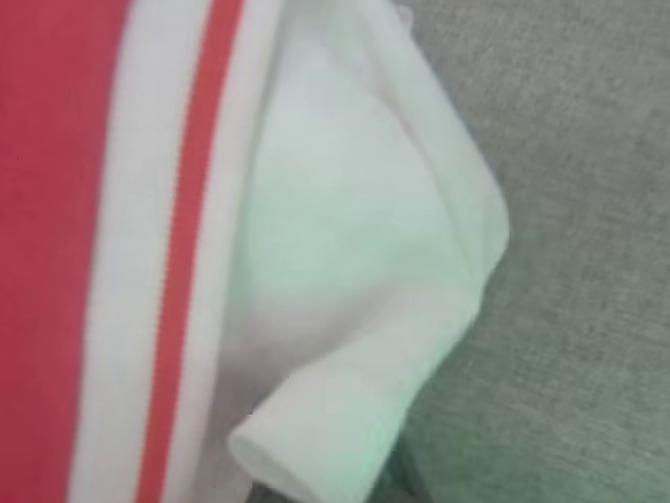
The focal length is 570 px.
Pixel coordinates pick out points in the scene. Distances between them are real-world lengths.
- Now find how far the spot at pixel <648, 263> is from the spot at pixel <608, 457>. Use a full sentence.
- The distance of the spot at pixel <608, 457> from the spot at pixel <648, 263> is about 0.03 m.
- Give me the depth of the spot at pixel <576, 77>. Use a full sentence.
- The spot at pixel <576, 77> has a depth from the camera of 0.12 m.
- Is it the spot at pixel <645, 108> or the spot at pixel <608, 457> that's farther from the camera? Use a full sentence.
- Of the spot at pixel <645, 108> and the spot at pixel <608, 457>, the more distant from the viewpoint is the spot at pixel <645, 108>.
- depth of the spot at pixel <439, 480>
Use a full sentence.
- The distance between the lens and the spot at pixel <439, 480> is 0.09 m.
